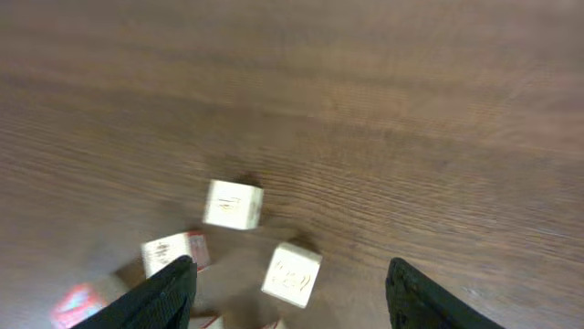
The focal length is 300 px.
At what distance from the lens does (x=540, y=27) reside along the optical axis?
229 mm

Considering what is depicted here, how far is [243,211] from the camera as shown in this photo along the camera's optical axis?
20.4cm

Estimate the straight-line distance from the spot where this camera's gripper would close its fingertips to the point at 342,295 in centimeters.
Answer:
13.9

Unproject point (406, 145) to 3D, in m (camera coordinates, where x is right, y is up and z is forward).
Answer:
(0.090, 0.014, 0.227)

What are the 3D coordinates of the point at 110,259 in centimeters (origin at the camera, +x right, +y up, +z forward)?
(-14.9, -8.0, 24.5)

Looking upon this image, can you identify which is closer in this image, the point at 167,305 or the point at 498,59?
the point at 167,305

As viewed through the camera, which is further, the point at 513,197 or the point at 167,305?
the point at 513,197

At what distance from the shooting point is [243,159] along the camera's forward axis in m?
0.24

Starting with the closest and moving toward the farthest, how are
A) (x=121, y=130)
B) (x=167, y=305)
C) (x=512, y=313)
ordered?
(x=167, y=305)
(x=512, y=313)
(x=121, y=130)

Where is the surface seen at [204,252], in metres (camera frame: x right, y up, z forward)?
(-0.067, -0.070, 0.233)

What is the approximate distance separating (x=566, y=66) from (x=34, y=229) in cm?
45.7

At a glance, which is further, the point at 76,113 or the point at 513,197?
the point at 76,113

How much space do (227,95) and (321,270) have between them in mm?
164

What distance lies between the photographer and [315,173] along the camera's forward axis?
233 mm

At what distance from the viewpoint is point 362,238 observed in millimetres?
219

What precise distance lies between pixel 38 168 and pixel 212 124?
172 millimetres

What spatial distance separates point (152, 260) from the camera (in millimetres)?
207

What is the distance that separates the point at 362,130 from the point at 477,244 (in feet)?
0.38

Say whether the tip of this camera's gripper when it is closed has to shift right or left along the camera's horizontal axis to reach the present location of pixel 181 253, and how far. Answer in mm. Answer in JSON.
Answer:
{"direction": "left", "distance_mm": 75}

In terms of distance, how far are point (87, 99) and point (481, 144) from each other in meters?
0.34

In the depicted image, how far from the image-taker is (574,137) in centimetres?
21.1

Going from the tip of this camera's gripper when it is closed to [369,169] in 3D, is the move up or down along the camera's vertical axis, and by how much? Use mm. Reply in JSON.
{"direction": "up", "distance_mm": 30}

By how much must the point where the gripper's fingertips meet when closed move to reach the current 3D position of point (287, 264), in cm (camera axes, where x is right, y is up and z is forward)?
(-0.1, -3.1, 9.8)

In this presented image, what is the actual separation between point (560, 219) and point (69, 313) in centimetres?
35.0

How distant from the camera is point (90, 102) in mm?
278

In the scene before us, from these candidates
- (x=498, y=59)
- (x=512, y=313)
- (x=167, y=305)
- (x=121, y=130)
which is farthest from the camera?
(x=121, y=130)

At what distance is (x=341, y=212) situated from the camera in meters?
0.23
